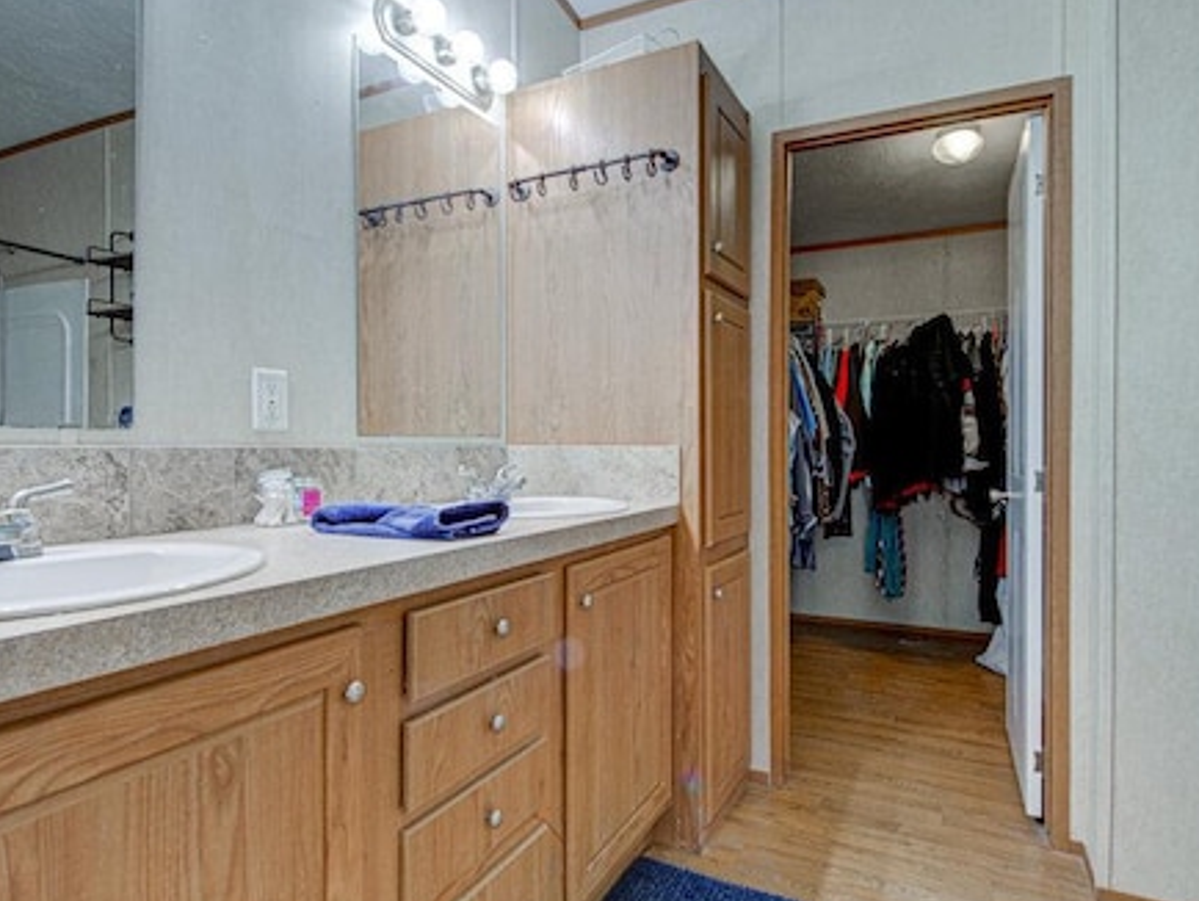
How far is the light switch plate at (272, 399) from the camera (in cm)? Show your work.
Endpoints: (269, 367), (269, 432)
Real size ≈ 12.5 cm
Apparent size = 432 − 367 = 65 px
Focal length ≈ 720 px
Depth = focal length × real size ÷ apparent size = 720 × 12.5 ÷ 65 = 138.5 cm
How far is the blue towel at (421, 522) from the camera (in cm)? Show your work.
Endpoints: (309, 524), (508, 519)
Real size ≈ 31.9 cm
Apparent size = √((508 − 309)² + (524 − 519)²) = 199 px
Depth = focal length × real size ÷ apparent size = 720 × 31.9 ÷ 199 = 115.4 cm
